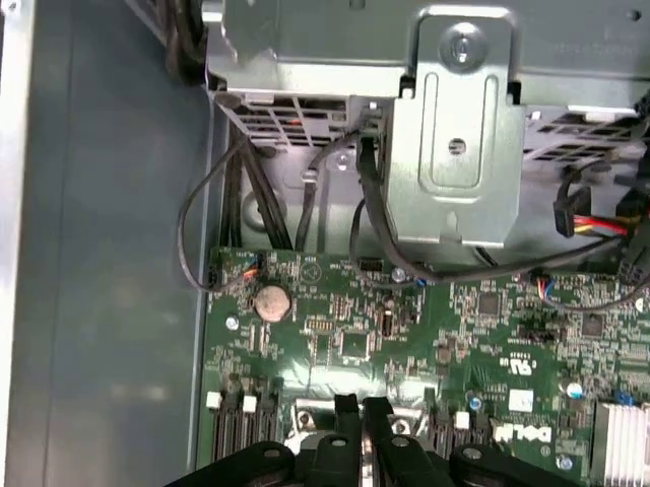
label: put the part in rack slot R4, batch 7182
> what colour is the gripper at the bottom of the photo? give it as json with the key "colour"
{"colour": "black"}
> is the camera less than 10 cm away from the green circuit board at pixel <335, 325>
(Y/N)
N.
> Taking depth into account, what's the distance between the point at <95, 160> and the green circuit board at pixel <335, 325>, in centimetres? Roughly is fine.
15
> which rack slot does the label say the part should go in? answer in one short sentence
the part should go in rack slot R4.
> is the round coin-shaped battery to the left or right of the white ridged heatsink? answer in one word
left
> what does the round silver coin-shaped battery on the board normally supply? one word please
power
